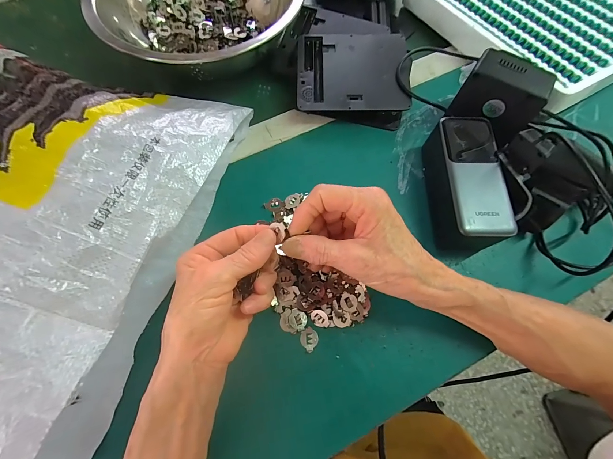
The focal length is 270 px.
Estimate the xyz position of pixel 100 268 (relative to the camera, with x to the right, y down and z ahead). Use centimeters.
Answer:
(-15.8, 3.0, 21.0)

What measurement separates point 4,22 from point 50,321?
0.514 metres

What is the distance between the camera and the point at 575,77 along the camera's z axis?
32.1 centimetres

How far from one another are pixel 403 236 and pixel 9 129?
1.073 feet

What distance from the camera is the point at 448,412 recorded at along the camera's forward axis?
89.6 cm

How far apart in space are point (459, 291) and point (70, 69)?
0.554 metres

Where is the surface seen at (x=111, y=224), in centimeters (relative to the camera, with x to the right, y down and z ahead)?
(-15.3, -0.4, 21.6)

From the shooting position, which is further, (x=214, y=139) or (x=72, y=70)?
(x=72, y=70)

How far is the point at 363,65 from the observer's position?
1.103 ft

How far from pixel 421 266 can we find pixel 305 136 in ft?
0.697

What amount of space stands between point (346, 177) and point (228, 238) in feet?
0.529

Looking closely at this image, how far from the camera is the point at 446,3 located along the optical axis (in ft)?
1.242

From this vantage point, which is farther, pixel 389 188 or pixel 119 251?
pixel 389 188

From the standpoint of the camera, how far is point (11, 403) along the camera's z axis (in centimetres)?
16.5

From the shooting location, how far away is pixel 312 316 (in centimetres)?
25.9

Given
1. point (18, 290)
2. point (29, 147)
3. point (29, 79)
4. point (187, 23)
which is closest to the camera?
point (18, 290)

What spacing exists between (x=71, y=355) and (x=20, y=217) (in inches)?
4.17

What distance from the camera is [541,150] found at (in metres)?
0.248

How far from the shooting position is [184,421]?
17.7 centimetres

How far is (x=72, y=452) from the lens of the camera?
21.5cm

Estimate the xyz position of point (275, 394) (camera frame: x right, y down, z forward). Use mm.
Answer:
(-27, 142, 237)

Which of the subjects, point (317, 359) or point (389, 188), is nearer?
point (317, 359)

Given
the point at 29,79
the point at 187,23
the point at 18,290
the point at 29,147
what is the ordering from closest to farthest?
the point at 18,290 → the point at 29,147 → the point at 29,79 → the point at 187,23
